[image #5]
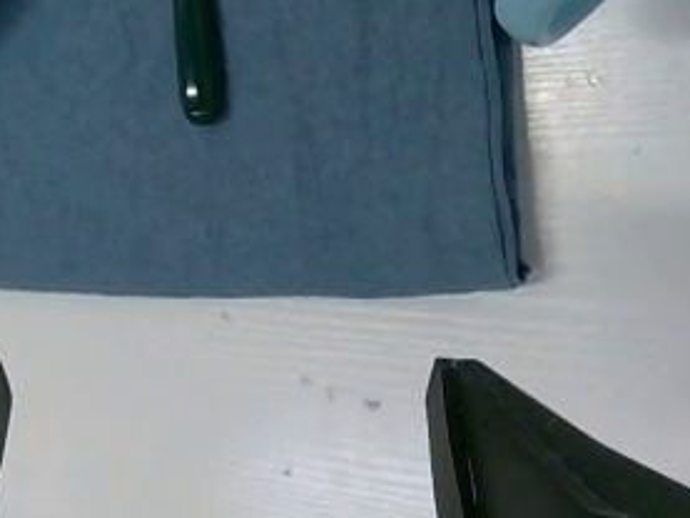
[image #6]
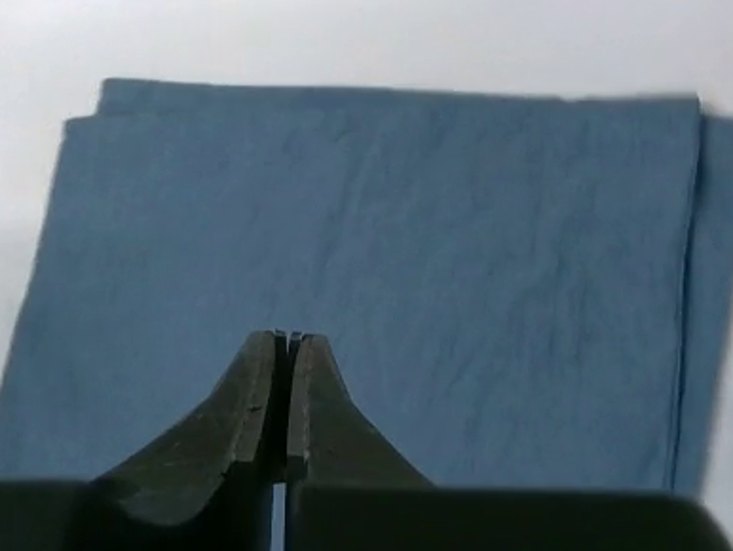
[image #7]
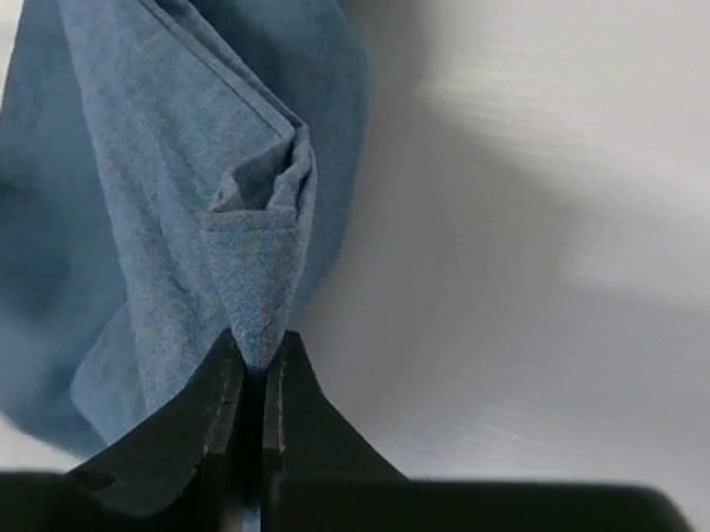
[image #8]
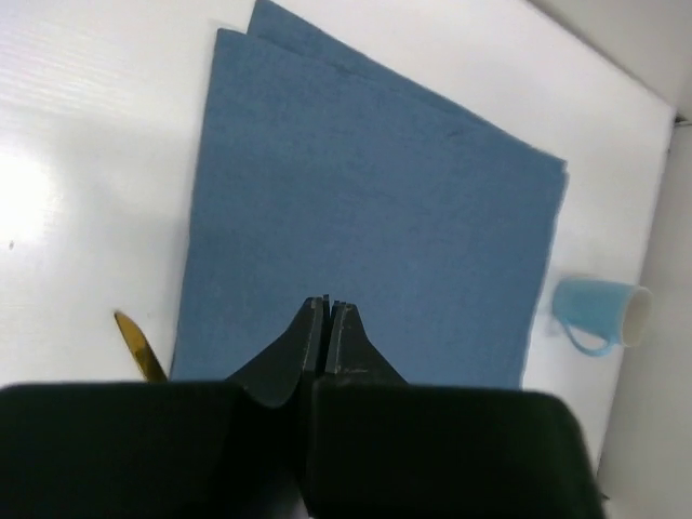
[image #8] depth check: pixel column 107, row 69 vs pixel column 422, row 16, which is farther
Pixel column 422, row 16
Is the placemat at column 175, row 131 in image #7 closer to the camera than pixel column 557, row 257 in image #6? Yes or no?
Yes
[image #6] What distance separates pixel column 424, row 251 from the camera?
441 mm
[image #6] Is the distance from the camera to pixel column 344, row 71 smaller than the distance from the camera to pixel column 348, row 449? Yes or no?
No
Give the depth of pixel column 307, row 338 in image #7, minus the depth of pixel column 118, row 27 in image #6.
-288 mm
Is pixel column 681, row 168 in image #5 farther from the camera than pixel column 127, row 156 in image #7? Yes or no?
Yes
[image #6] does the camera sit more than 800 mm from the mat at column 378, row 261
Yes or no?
No
